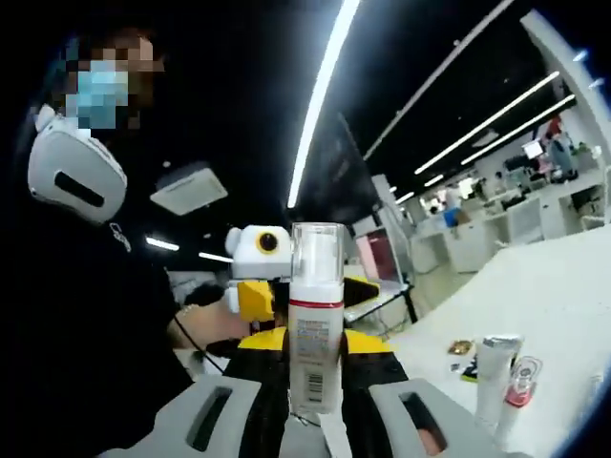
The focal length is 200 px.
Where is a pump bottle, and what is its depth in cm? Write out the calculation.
Pixel: (315, 320)
Opposite edges: (288, 320), (343, 320)
Apparent span = 343 - 288 = 55 px
True span ≈ 2.8 cm
Distance = focal length · true span / apparent span = 200 · 2.8 / 55 = 10.2 cm
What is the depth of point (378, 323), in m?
2.02
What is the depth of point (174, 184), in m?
2.03
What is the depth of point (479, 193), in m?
4.09
